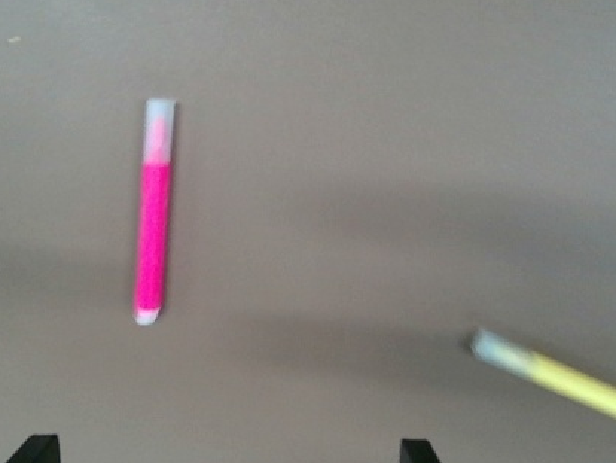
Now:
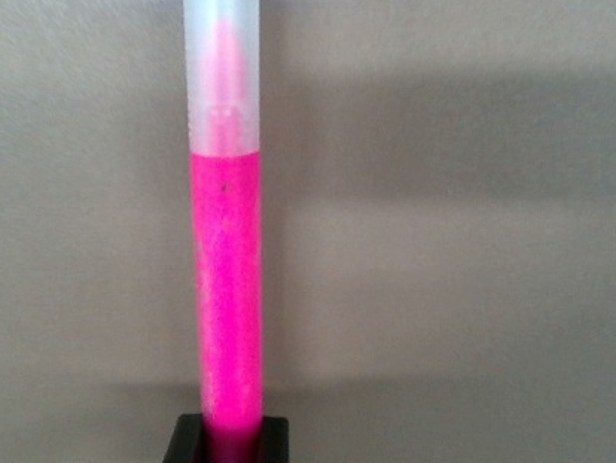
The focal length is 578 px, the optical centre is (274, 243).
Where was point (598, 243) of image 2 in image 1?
[326, 206]
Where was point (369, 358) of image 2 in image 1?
[224, 246]
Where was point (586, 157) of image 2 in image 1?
[322, 168]
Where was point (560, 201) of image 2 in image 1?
[310, 186]
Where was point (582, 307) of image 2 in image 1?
[318, 235]
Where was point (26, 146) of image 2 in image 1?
[84, 125]
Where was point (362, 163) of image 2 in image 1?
[229, 156]
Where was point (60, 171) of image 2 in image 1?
[97, 139]
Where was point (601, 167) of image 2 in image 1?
[328, 173]
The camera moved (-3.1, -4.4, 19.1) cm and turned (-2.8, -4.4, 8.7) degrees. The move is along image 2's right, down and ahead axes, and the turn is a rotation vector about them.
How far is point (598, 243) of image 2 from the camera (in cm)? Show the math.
In image 1: (326, 206)
Lens distortion: small
Corrected for the turn = (326, 206) rotated by (2.8, 4.4, -8.7) degrees = (363, 166)
Disparity in x = 363 − 598 = -235 px
Pixels from centre = 363 − 274 = 89 px
Depth = (focal length × move right − pixels from centre × move ahead) / disparity = (578 × (-3.1) − 89 × 19.1) / (-235) = (-1791.8 − 1699.9) / (-235) = -3491.7 / (-235) = 14.9 cm
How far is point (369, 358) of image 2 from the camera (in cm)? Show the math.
In image 1: (224, 246)
Lens distortion: small
Corrected for the turn = (224, 246) rotated by (2.8, 4.4, -8.7) degrees = (267, 222)
Disparity in y = 222 − 358 = -136 px
Pixels from centre = 222 − 243 = -21 px
Depth = (focal length × move down − pixels from centre × move ahead) / disparity = (578 × (-4.4) − (-21) × 19.1) / (-136) = (-2543.2 − (-401.1)) / (-136) = -2142.1 / (-136) = 15.8 cm
